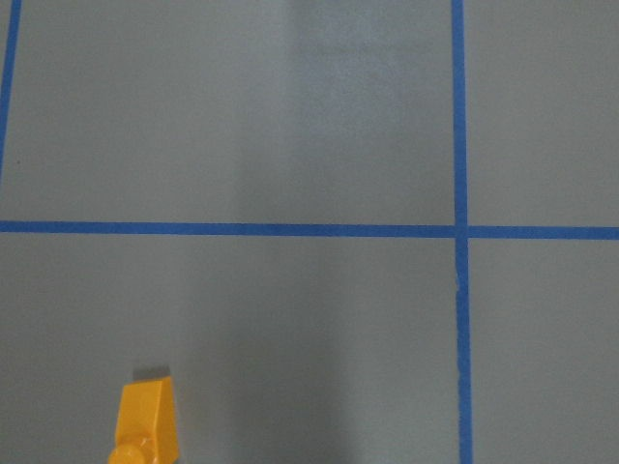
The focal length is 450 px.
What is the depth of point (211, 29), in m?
0.391
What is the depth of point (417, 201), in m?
0.361
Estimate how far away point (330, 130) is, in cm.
37.2
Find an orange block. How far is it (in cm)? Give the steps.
Position in the image: (147, 440)
Edges: (118, 420), (174, 420)
Apparent span = 174 - 118 = 56 px
Physical span ≈ 4.2 cm
Depth = focal length · physical span / apparent span = 450 · 4.2 / 56 = 33.8 cm
